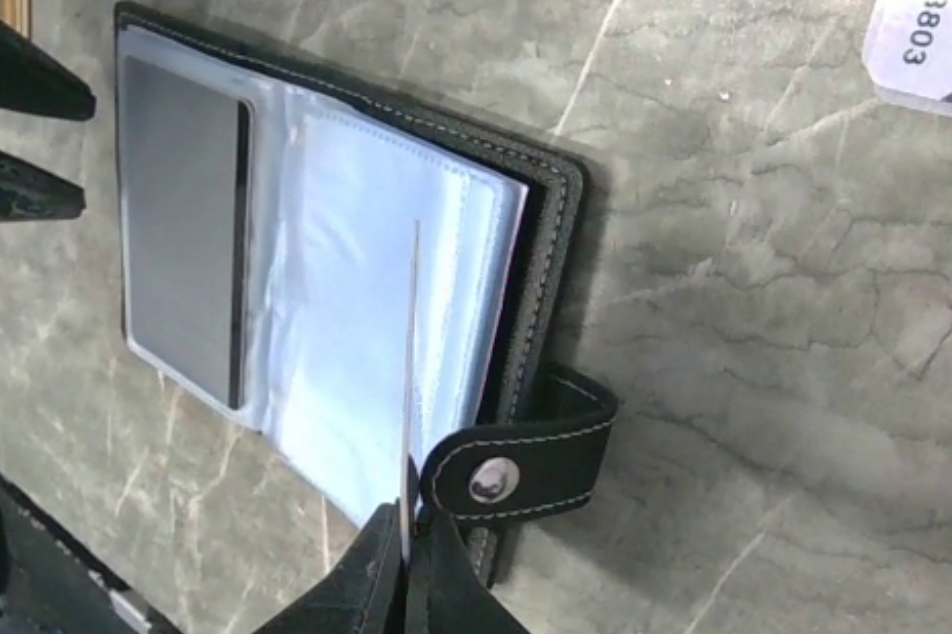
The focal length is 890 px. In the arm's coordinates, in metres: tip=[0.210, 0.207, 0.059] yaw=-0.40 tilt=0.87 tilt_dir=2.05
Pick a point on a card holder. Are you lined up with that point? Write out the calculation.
Card holder: pixel (312, 105)
Going straight down, the gripper lands at: (493, 482)
Offset right in the image ≈ -0.069 m
Offset up in the image ≈ 0.064 m
Image right, in the arm's axes = (cos(yaw), sin(yaw)) = (cos(-0.40), sin(-0.40)) = (0.921, -0.389)
Image up, in the arm's axes = (-sin(yaw), cos(yaw)) = (0.389, 0.921)
Move = offset right × image right + offset up × image up = -0.069 × (0.921, -0.389) + 0.064 × (0.389, 0.921) = (-0.039, 0.086) m
Goal = tip + move = (0.210, 0.207) + (-0.039, 0.086) = (0.171, 0.293) m
Distance to move = √((-0.039)² + 0.086²) = 0.094 m
Lined up (within 0.02 m)? 0.094 ≥ 0.02, so no
